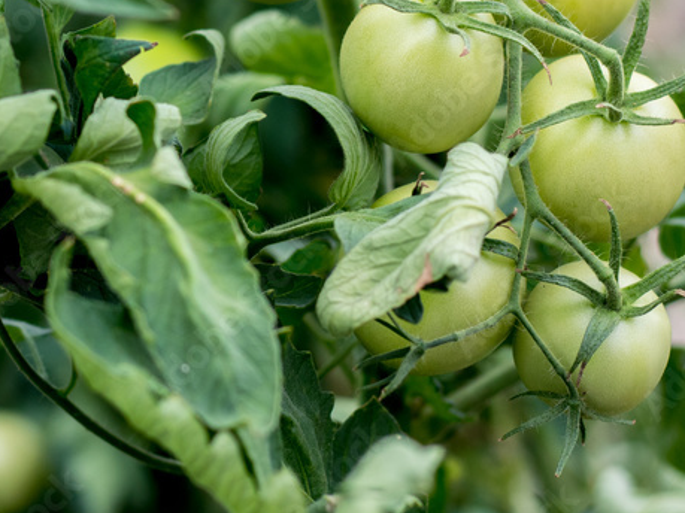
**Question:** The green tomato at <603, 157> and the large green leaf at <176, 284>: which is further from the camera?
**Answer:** the green tomato

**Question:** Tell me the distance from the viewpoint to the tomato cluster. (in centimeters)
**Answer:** 47.7cm

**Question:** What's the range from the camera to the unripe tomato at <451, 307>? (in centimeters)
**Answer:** 47.4cm

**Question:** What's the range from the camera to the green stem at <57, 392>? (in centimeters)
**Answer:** 51.4cm

